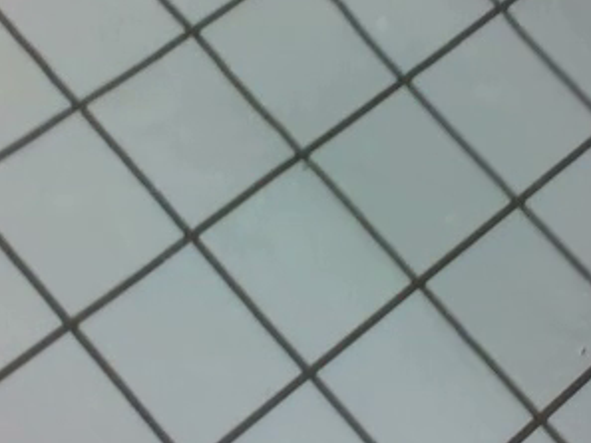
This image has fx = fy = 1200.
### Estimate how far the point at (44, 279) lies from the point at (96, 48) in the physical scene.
6.8 centimetres

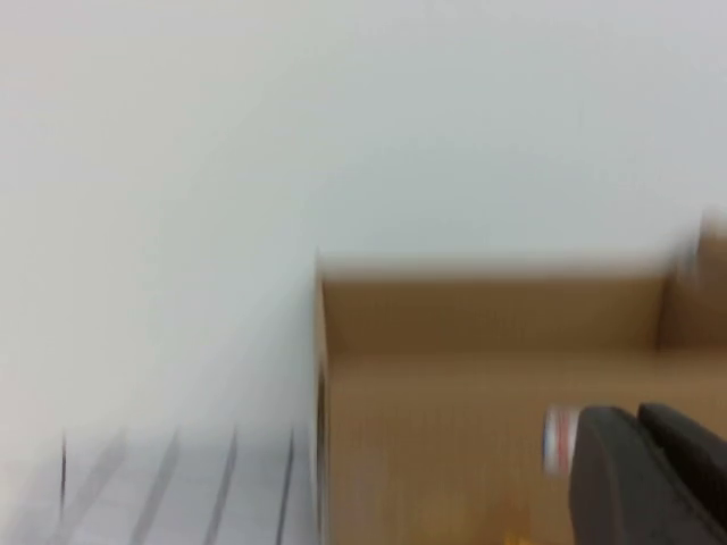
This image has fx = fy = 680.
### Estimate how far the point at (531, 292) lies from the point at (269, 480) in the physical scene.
25.8 centimetres

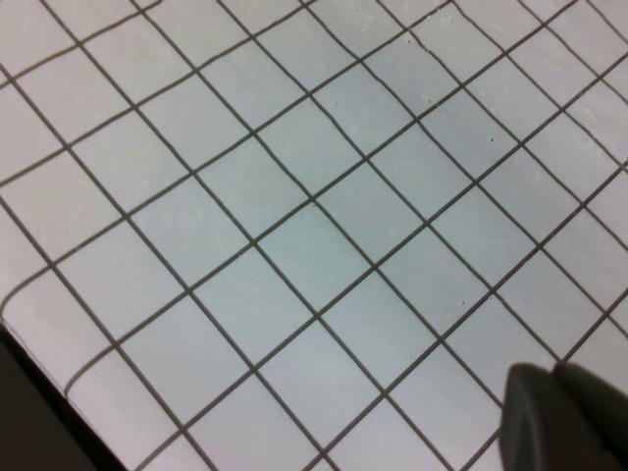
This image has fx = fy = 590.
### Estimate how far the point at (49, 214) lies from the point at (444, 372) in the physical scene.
20.0 centimetres

